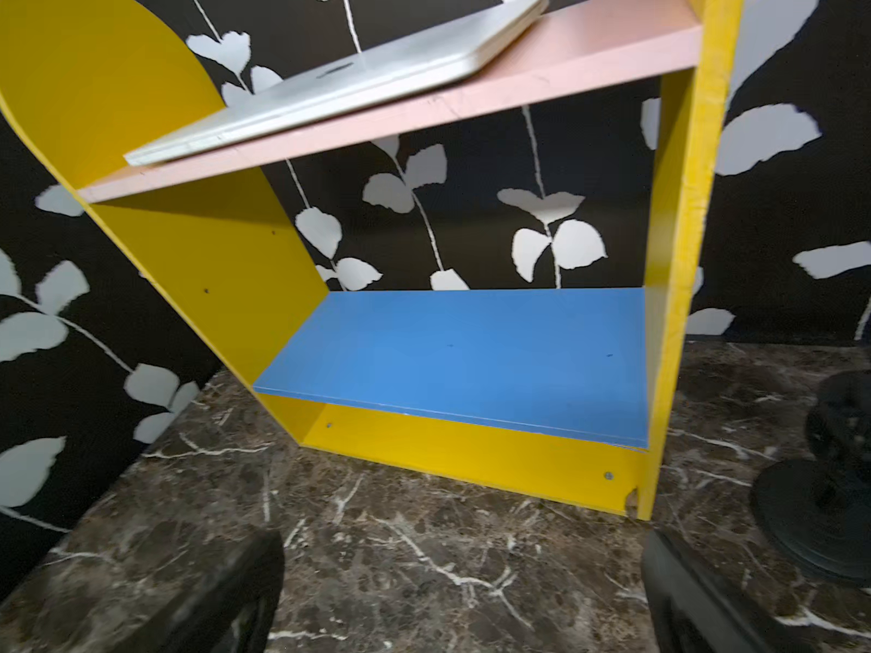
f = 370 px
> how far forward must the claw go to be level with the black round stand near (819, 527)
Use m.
The approach depth from the fingertips to the black round stand is about 0.175 metres.
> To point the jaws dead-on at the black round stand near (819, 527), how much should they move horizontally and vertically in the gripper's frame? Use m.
The sideways and vertical offset from the gripper's axis to the black round stand near (819, 527) is 0.342 metres to the right and 0.218 metres down.
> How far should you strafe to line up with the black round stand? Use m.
The sideways correction needed to align the end effector with the black round stand is 0.342 metres to the right.
